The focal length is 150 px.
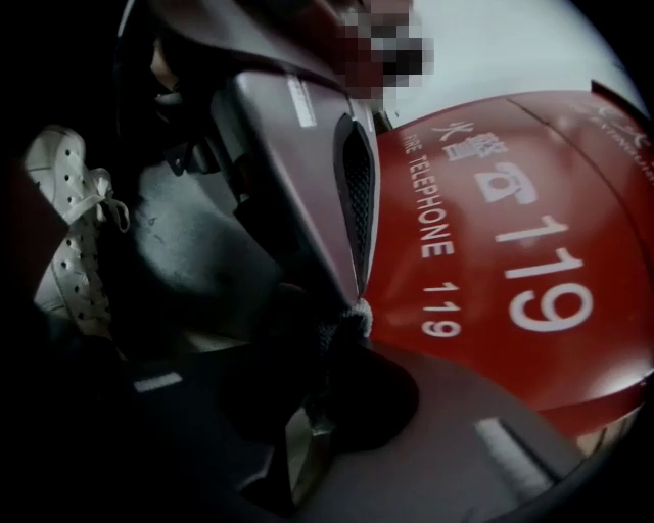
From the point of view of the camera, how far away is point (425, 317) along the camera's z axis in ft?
0.26

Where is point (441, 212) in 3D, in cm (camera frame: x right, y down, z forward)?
(8.7, -3.2, 9.7)

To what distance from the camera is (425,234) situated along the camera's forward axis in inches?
3.90

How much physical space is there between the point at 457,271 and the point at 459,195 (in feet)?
0.20

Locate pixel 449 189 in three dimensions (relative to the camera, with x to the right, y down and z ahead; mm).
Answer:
(100, -54, 99)

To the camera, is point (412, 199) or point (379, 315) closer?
point (379, 315)

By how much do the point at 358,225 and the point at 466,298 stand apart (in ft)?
0.26

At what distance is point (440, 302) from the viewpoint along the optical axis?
76mm

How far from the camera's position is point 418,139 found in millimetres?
146

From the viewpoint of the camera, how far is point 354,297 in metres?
0.10

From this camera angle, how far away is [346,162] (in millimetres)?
89

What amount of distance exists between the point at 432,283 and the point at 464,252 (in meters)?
0.03

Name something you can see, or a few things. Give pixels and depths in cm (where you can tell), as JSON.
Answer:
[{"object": "dark cloth", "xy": [353, 320], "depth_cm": 8.1}, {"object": "white shoe", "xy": [72, 236]}, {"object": "red panel", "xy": [511, 205]}]

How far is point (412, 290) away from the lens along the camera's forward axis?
0.295 feet

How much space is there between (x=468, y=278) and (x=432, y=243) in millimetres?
33

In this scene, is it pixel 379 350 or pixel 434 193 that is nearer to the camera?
pixel 379 350

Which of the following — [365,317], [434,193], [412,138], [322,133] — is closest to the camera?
[322,133]

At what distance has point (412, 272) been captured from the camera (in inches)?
3.74
